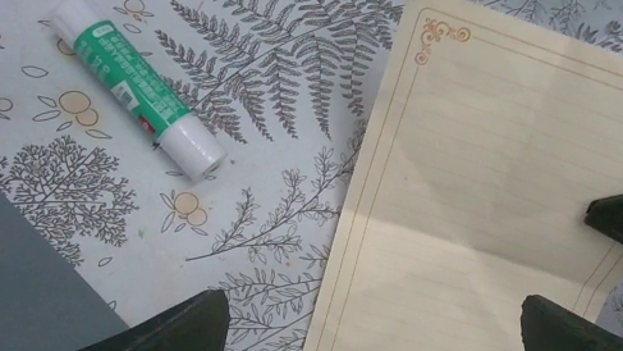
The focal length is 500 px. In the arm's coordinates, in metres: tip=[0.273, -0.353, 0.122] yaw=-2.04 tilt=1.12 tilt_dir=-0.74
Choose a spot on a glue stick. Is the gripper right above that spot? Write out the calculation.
Glue stick: at (94, 36)
Going straight down, the gripper lands at: (274, 315)
Error right in the image ≈ -0.084 m
Error up in the image ≈ 0.106 m
Image right, in the arm's axes = (cos(yaw), sin(yaw)) = (cos(-2.04), sin(-2.04)) = (-0.452, -0.892)
Image up, in the arm's axes = (-sin(yaw), cos(yaw)) = (0.892, -0.452)
Move = error right × image right + error up × image up = -0.084 × (-0.452, -0.892) + 0.106 × (0.892, -0.452) = (0.133, 0.027) m
New position = tip + move = (0.273, -0.353) + (0.133, 0.027) = (0.406, -0.326) m
Length of the move = √(0.133² + 0.027²) = 0.136 m
Lined up (within 0.02 m)? 0.136 ≥ 0.02, so no
